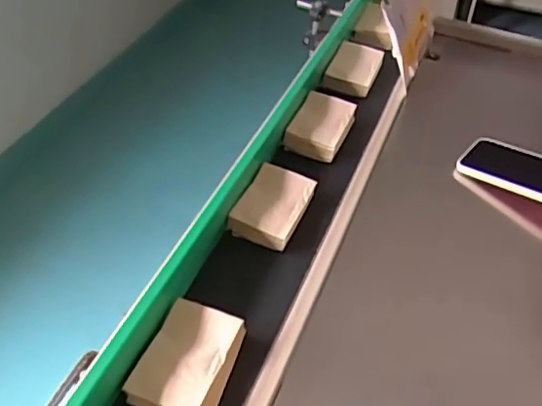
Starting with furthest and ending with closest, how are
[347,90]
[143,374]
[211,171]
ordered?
[211,171] → [347,90] → [143,374]

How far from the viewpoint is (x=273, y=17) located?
4.664ft

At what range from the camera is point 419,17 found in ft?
3.283

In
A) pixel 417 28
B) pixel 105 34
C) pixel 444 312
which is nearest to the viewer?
pixel 417 28

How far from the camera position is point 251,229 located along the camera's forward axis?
65.2 cm

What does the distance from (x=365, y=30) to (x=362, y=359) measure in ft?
2.097

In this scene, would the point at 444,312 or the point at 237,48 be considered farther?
the point at 237,48

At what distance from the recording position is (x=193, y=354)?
529mm

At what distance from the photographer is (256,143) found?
724 mm

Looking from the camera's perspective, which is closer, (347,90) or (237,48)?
(347,90)

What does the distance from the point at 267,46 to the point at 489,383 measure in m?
0.931

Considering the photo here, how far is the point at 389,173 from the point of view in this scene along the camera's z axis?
106.2 centimetres

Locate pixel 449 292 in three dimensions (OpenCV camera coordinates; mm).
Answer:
(347, 174, 1135)

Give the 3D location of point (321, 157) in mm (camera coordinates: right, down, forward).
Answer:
(66, -60, 775)

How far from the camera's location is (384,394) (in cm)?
120.5

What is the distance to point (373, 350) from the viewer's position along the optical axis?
1183 mm

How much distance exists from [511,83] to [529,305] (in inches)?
17.17

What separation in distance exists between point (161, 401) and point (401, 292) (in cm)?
72.3

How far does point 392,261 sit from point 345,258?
8.7 centimetres

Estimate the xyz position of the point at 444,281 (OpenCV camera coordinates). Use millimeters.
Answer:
(331, 151, 1121)

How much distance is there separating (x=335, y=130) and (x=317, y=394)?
2.096 ft

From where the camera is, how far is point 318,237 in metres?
0.690

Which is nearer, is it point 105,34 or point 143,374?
point 143,374
